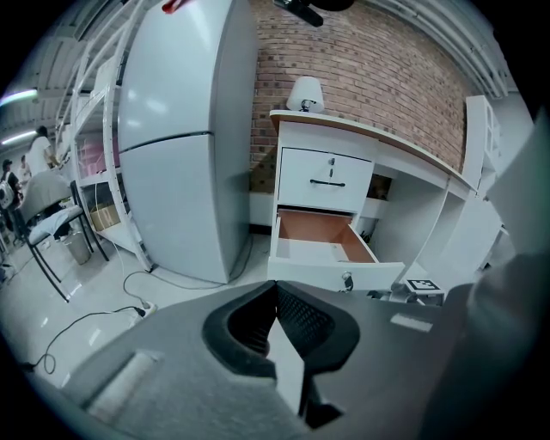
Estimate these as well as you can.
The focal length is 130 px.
Q1. Find the difference in distance from the camera, the surface at (216, 250) versus the white desk near (378, 145). (Unit: centimeters) Return JSON.
A1. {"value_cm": 15.2}

Q2. Find the distance between the surface at (253, 265) and the camera. (Unit: centimeters) Return JSON.
A2. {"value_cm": 78.6}

Q3. Find the depth of the surface at (291, 135). (Unit: centimeters) Return JSON.
A3. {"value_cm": 35.0}

Q4. What's the camera's distance to the tall white fridge near (176, 138) (centimeters)? Return JSON.
A4. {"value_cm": 30.7}

Q5. Is the surface at (194, 207) out past 30cm from the camera? Return JSON.
A5. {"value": true}

